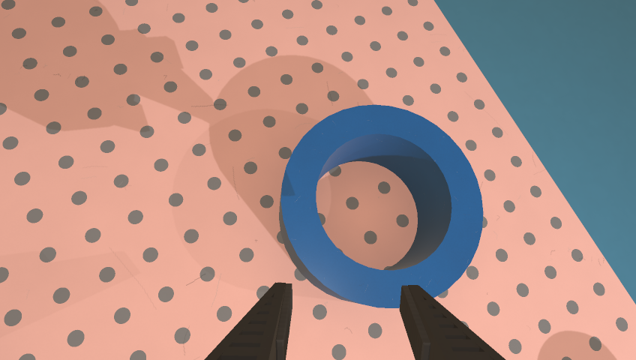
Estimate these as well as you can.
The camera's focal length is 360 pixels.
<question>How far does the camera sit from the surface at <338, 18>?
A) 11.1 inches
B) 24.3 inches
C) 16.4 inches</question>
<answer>A</answer>
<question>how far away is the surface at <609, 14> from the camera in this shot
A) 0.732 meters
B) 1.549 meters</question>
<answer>B</answer>
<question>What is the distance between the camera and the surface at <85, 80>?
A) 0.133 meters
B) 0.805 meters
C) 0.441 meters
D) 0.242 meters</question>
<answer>D</answer>
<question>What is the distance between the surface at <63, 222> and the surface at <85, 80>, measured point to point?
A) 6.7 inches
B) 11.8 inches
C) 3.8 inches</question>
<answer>C</answer>
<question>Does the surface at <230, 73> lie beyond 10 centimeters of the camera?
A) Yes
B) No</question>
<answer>A</answer>
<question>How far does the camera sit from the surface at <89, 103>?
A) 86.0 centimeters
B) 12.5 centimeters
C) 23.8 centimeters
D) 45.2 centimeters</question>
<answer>C</answer>
